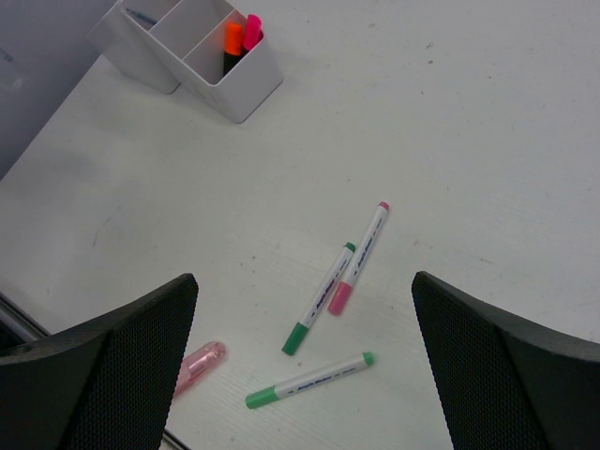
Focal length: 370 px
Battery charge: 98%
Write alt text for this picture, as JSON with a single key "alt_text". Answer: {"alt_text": "View between two dark gripper fingers of slim white markers with coloured ends on a pale table, near a white desk organizer"}
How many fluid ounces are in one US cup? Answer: 8 fluid ounces
Find the depth of the pink highlighter at [199, 366]. Answer: 358 millimetres
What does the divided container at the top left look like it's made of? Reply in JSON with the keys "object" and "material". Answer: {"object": "divided container", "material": "plastic"}
Measure the pink-capped marker at [360, 257] to the spot at [74, 243], straight line. Answer: 383 millimetres
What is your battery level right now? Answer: 98%
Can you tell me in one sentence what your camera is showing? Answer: A pale tabletop with green and pink markers lying on it, a white divided organizer holding brightly coloured pens at the top left, and two dark gripper fingers in the foreground.
How far does the pink-capped marker at [360, 257] lie from the point of view of this shot? Answer: 358 millimetres
